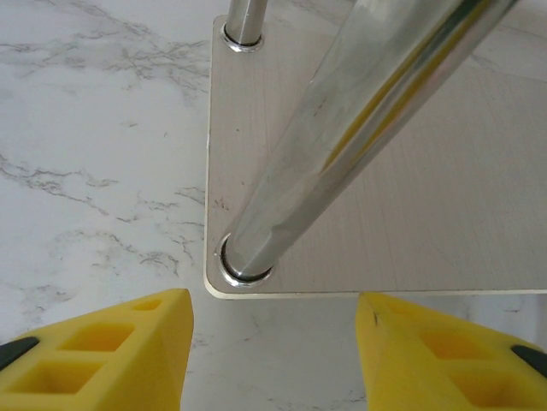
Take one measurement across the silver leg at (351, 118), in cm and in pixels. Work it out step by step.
True span ≈ 1.9 cm
Endpoints: (312, 82), (382, 147)
Span in the image = √((382 - 312)² + (147 - 82)²) = 96 px
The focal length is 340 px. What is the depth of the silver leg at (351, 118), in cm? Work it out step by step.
Depth = focal length × true span / span in the image = 340 × 1.9 / 96 = 6.7 cm
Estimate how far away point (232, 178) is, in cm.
18.9
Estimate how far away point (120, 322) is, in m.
0.071
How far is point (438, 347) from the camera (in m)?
0.071
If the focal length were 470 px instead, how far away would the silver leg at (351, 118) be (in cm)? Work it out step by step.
Depth = focal length × true span / span in the image = 470 × 1.9 / 96 = 9.3 cm
